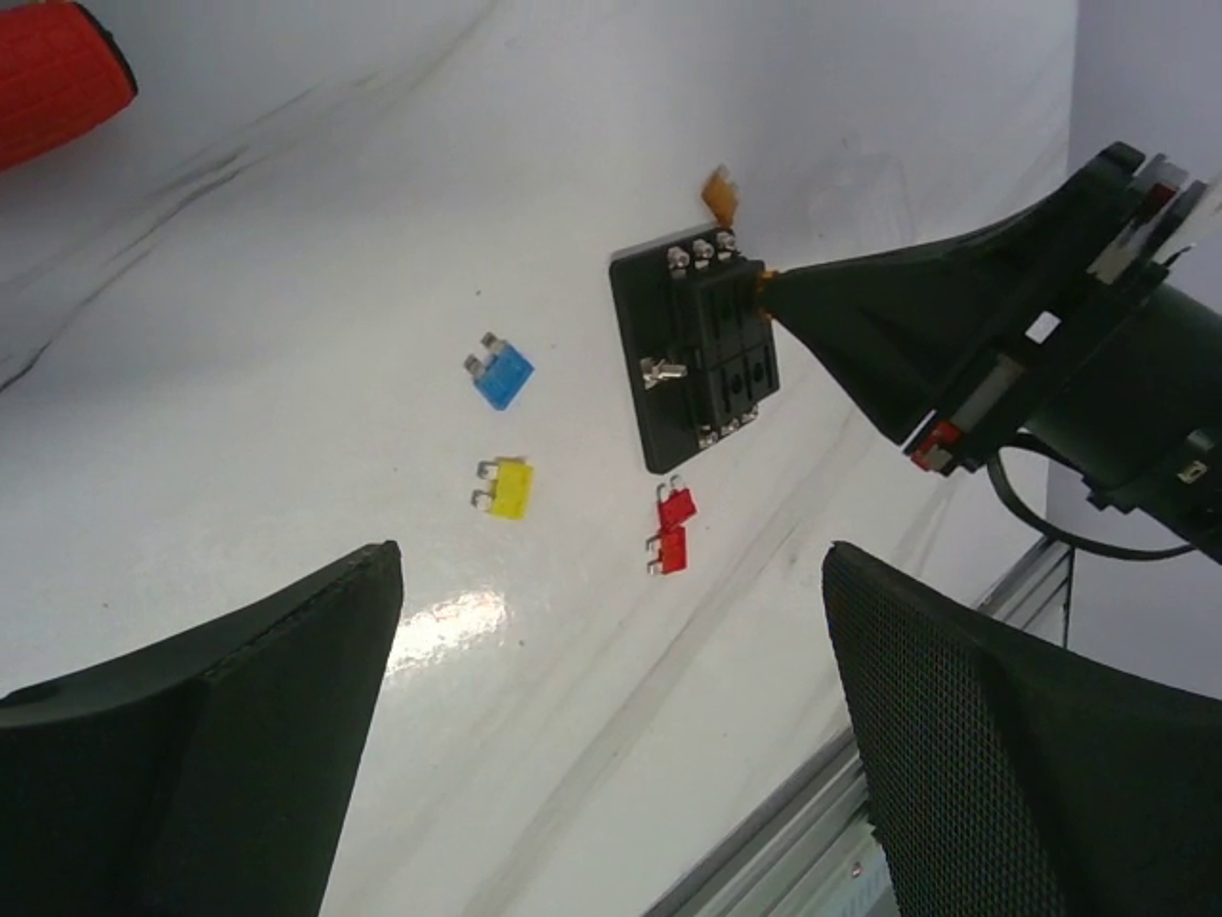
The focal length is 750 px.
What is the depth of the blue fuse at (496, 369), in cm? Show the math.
Real size ≈ 1.8 cm
Opposite edges: (478, 388), (516, 350)
Apparent size = √((516 - 478)² + (388 - 350)²) = 54 px
Depth = focal length · real size / apparent size = 750 · 1.8 / 54 = 25.0 cm
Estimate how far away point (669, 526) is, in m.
0.310
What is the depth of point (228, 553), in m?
0.193
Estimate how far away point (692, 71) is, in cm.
28.7
